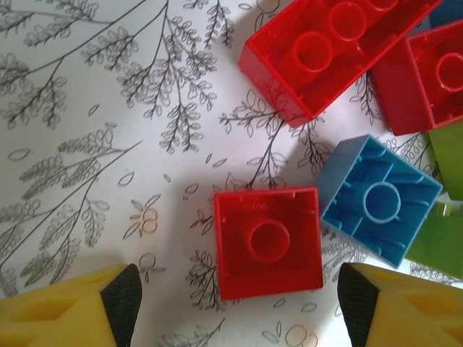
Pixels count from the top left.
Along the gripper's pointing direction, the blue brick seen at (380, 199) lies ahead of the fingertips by 0.017 m.
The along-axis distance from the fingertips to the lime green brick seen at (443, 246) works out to 0.006 m.
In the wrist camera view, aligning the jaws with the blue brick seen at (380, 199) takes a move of 0.051 m to the right and 0.020 m up.
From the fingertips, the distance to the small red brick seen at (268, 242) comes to 0.016 m.
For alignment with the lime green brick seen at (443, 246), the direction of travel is right.
